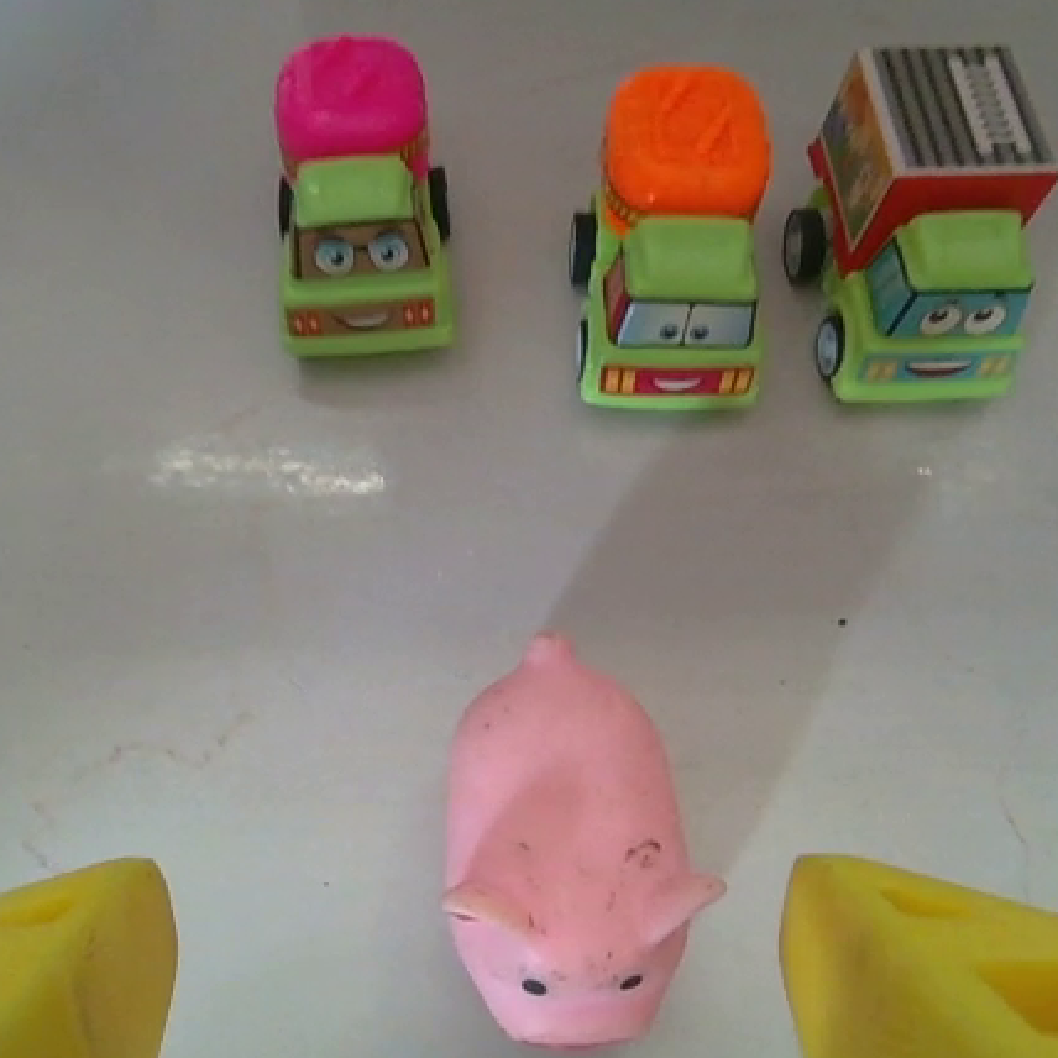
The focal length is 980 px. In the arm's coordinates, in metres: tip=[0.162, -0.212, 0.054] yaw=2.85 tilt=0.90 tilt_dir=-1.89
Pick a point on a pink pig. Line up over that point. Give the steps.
Pink pig: pixel (562, 873)
Spot straight below the gripper: (470, 924)
Error right in the picture: about 0.011 m
Error up in the picture: about 0.005 m
Picture right, in the arm's axes = (cos(yaw), sin(yaw)) = (cos(2.85), sin(2.85)) = (-0.958, 0.287)
Picture up, in the arm's axes = (-sin(yaw), cos(yaw)) = (-0.287, -0.958)
Move = error right * picture right + error up * picture up = 0.011 * (-0.958, 0.287) + 0.005 * (-0.287, -0.958) = (-0.012, -0.002) m
Goal = tip + move = (0.162, -0.212) + (-0.012, -0.002) = (0.150, -0.214) m
Distance to move = sqrt((-0.012)^2 + (-0.002)^2) = 0.012 m
Lined up to begin with (within 0.02 m)? 0.012 < 0.02, so yes
